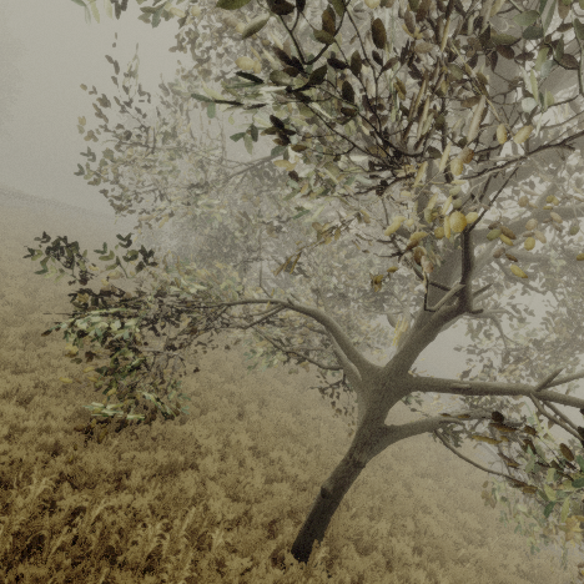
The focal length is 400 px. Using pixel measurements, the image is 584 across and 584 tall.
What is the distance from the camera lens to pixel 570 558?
10018 mm

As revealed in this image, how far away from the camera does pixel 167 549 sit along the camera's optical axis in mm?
5481

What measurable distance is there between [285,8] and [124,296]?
5.86 metres

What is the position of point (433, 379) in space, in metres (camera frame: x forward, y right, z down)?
(5.88, 2.14, 1.33)

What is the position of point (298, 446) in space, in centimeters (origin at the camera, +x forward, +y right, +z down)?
(1075, 21, 420)

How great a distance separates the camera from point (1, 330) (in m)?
10.4

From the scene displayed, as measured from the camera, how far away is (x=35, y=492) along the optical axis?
5741 millimetres

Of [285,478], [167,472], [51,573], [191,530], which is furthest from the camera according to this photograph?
[285,478]

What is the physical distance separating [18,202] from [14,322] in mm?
26219

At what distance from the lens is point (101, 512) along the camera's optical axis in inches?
227

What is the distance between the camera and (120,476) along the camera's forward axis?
7327 mm

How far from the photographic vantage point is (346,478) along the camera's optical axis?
6514 millimetres

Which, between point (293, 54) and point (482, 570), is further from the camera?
point (482, 570)

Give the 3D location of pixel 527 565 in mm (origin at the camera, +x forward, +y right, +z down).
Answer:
(8954, 5533, 6433)

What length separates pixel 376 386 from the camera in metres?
6.65

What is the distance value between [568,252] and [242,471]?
794cm

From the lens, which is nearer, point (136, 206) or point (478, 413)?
point (478, 413)

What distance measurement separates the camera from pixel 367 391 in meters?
6.73

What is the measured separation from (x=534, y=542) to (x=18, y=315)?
13724 millimetres

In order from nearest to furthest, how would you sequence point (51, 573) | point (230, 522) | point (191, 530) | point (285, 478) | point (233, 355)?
point (51, 573) → point (191, 530) → point (230, 522) → point (285, 478) → point (233, 355)

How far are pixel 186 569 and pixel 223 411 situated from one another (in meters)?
5.95

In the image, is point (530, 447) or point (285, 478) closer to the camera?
point (530, 447)
